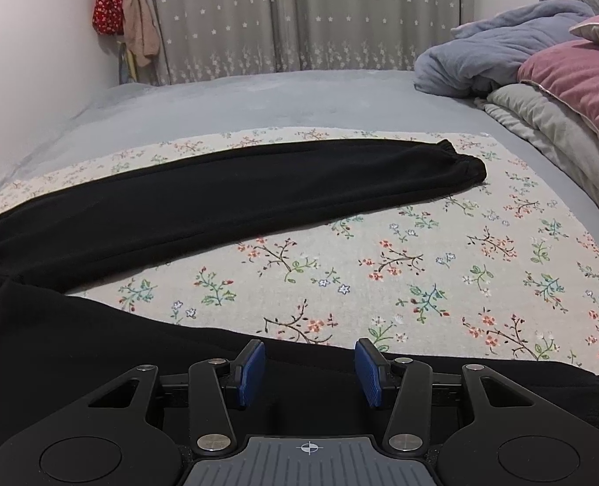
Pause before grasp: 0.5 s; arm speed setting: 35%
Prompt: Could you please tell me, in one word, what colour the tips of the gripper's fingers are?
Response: Blue

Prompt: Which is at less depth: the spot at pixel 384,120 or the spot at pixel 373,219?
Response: spot at pixel 373,219

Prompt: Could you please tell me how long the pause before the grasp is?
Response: 0.5 seconds

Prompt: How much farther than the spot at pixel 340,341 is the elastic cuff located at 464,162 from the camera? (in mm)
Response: 165

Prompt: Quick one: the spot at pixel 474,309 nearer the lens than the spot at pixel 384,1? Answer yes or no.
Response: Yes.

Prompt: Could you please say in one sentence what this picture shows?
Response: A robot gripper faces a black garment laid out on a patterned cloth on a bed, with bedding piled at the right and curtains behind.

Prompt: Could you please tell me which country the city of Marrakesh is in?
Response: Marrakesh is in Morocco.

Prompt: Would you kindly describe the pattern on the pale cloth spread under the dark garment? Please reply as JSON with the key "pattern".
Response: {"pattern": "floral"}

